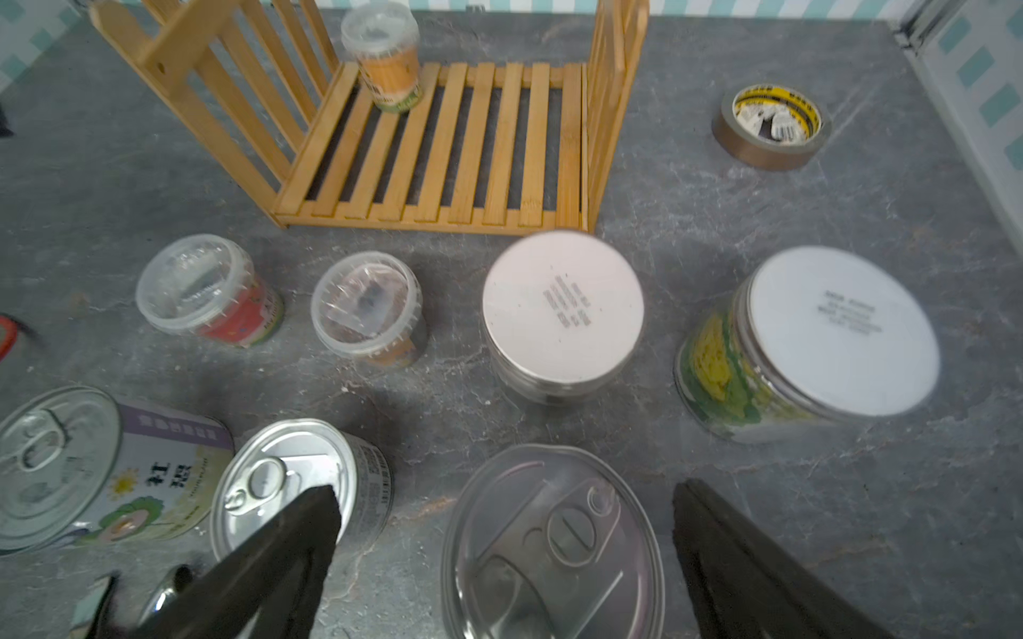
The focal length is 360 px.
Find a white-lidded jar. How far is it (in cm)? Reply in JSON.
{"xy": [562, 294], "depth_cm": 19.0}
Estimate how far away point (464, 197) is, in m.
0.325
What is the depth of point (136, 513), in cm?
19.7
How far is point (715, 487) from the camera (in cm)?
23.7
